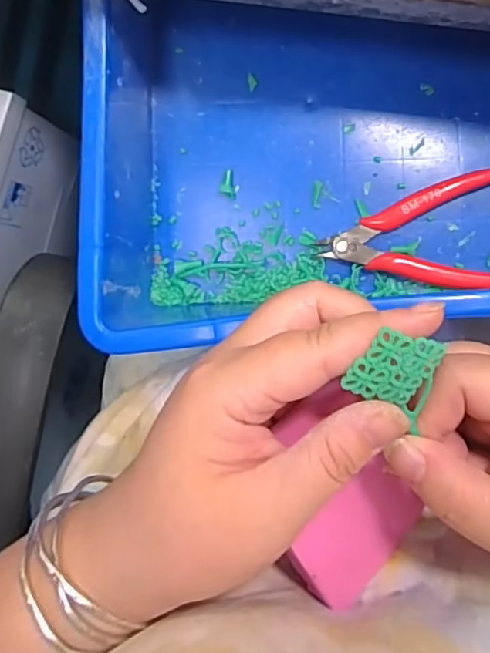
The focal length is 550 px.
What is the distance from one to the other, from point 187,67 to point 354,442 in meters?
0.271

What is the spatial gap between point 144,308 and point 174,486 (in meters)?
0.186

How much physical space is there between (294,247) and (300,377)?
18.5 cm

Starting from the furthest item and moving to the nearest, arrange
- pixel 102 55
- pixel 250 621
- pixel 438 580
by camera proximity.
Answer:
pixel 102 55 > pixel 438 580 > pixel 250 621

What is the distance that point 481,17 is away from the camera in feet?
0.747

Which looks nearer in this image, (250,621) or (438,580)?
(250,621)

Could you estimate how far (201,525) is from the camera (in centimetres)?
18.5

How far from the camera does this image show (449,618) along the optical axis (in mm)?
199

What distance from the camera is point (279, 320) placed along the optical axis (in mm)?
203

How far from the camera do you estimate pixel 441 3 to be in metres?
0.222

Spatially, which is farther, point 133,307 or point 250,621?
point 133,307

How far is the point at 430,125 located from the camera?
1.076 feet

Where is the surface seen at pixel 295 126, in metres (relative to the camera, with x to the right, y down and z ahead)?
(0.033, -0.132, 0.340)

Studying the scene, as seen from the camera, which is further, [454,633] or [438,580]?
[438,580]

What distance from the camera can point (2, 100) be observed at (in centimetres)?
38.4

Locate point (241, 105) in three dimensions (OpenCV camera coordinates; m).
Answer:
(-0.003, -0.146, 0.344)

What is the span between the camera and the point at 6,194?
42.3 centimetres

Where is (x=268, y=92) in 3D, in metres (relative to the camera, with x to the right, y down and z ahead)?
(0.015, -0.154, 0.338)

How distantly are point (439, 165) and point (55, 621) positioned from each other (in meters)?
0.290

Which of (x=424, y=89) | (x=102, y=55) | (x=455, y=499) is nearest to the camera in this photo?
(x=455, y=499)

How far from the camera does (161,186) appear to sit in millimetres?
361

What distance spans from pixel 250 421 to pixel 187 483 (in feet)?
0.082

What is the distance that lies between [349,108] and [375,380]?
0.721ft
